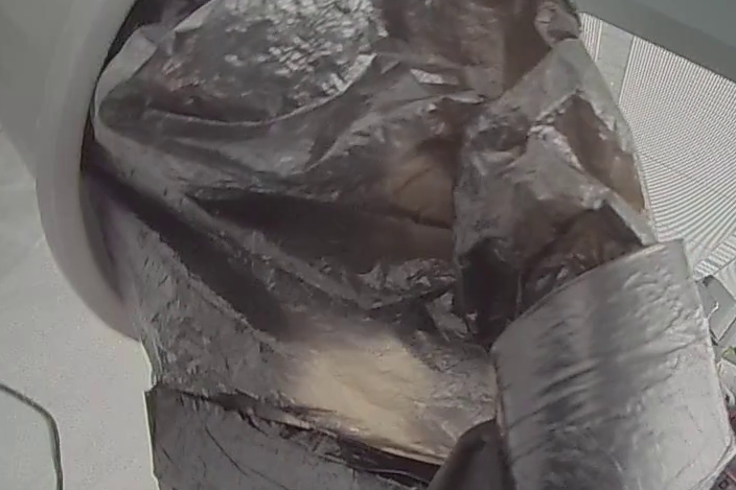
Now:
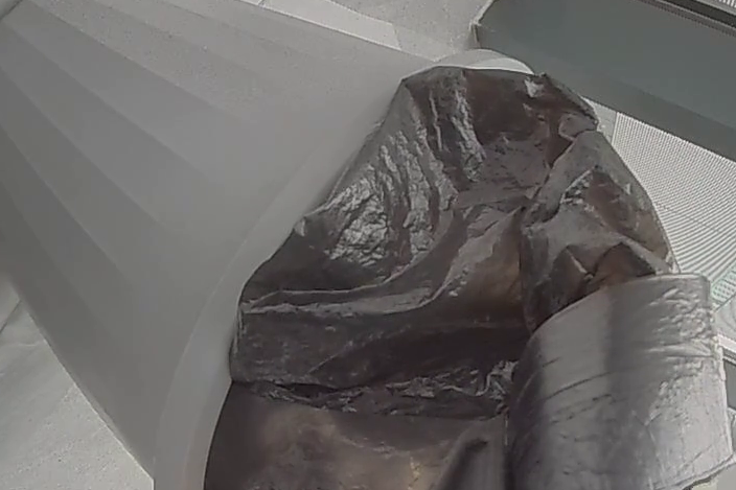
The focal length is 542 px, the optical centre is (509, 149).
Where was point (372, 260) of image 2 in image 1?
moved
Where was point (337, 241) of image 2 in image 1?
moved
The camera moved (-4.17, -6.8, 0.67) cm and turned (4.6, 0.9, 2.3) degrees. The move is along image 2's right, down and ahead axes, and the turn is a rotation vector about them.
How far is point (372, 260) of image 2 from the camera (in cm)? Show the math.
Match in image 1: it moved, so can't triangulate
Depth by eye ≈ 11.9 cm
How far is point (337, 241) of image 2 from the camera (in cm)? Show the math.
Match in image 1: it moved, so can't triangulate
Depth by eye ≈ 11.7 cm
